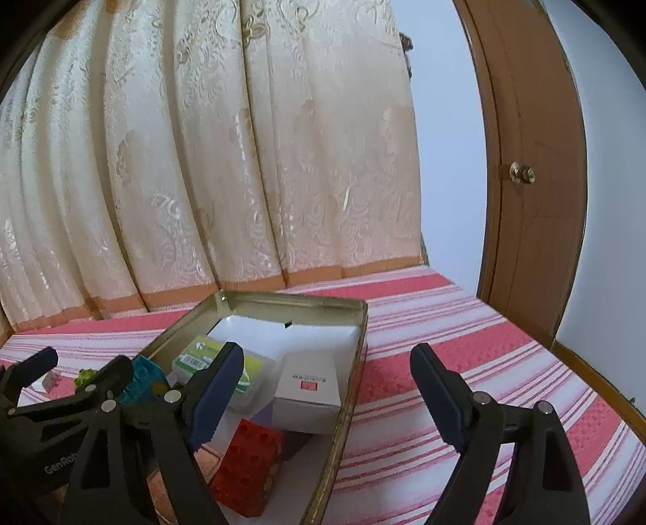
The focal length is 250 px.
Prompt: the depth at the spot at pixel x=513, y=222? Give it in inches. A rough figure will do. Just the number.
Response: 21

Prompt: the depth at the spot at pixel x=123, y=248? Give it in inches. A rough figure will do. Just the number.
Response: 13

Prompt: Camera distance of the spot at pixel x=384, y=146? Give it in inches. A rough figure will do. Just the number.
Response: 13

